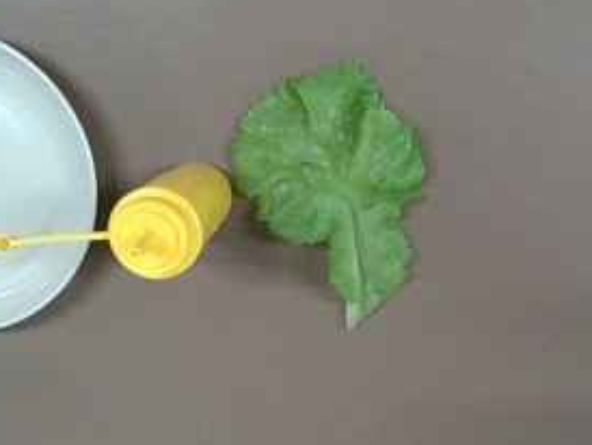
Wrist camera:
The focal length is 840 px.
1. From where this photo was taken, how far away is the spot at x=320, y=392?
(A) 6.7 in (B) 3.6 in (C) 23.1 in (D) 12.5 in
(C)
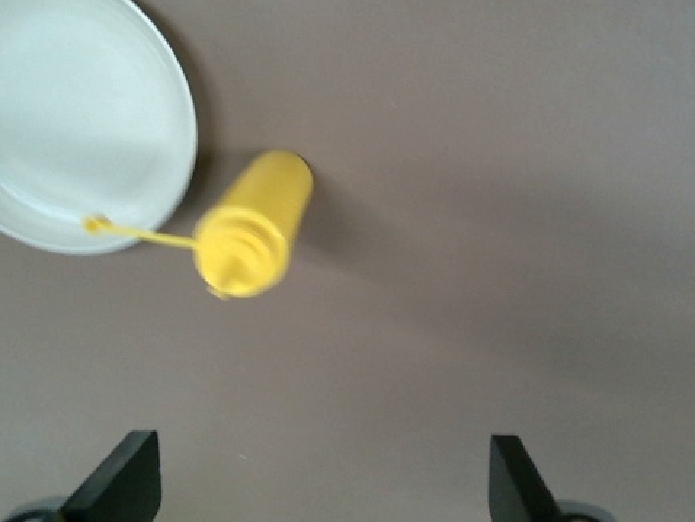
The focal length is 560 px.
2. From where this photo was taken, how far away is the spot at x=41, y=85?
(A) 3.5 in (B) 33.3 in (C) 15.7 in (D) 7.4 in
(C)
